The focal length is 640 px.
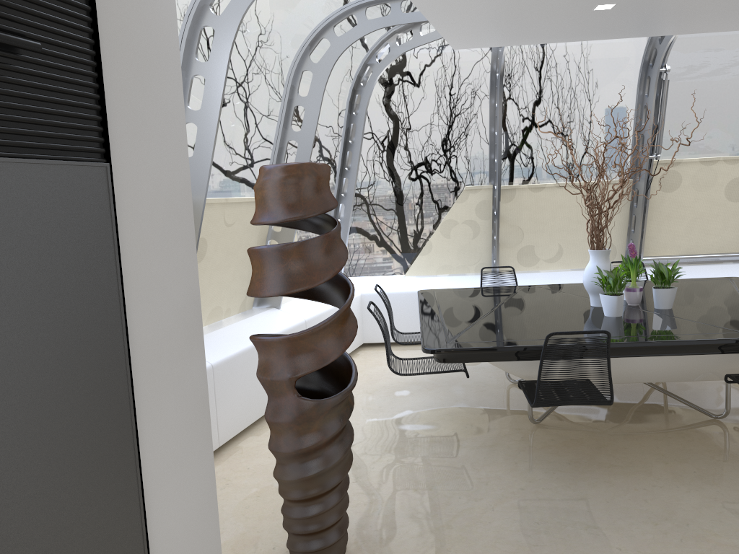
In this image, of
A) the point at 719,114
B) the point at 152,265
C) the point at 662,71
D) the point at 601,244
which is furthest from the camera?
the point at 719,114

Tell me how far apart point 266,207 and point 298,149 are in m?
2.90

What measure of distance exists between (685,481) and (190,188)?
3.10m

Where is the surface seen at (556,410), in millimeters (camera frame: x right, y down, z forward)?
(1420, 1010, 4853)

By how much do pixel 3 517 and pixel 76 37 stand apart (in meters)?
1.27

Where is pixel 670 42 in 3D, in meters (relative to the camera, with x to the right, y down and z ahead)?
(2.82, -2.20, 6.00)

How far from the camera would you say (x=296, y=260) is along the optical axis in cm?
268

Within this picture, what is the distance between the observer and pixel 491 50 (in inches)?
254

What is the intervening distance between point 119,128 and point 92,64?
199mm

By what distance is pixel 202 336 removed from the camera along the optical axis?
7.77 feet

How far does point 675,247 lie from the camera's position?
24.0ft

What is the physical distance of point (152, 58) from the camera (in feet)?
6.92

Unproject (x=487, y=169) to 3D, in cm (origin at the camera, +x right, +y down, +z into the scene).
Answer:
(131, -120, 711)

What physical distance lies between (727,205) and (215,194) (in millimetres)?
5612

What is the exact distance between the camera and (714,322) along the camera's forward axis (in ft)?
13.5

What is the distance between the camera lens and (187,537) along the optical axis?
7.43 feet

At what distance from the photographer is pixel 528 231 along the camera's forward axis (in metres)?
7.31

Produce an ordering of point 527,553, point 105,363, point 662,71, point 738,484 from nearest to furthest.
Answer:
point 105,363
point 527,553
point 738,484
point 662,71

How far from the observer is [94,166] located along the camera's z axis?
1824mm

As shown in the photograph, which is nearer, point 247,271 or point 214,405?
point 214,405

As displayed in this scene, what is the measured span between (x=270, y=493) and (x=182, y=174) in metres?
2.17

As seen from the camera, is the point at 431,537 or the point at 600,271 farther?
the point at 600,271
